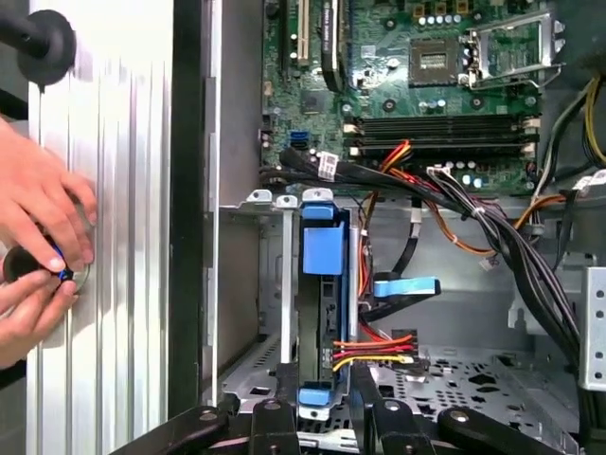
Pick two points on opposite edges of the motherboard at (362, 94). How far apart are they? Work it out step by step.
Physical span ≈ 24.4 cm
Edge pixels: (262, 93), (540, 98)
Apparent span = √((540 − 262)² + (98 − 93)²) = 278 px
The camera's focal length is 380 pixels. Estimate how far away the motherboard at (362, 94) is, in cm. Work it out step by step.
Depth = focal length × physical span ÷ apparent span = 380 × 24.4 ÷ 278 = 33.4 cm
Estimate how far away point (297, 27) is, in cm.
35.0
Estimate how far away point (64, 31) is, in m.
0.417
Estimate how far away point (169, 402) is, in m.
0.212
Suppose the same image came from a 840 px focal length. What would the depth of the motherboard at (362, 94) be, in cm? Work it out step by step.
Depth = focal length × physical span ÷ apparent span = 840 × 24.4 ÷ 278 = 73.7 cm
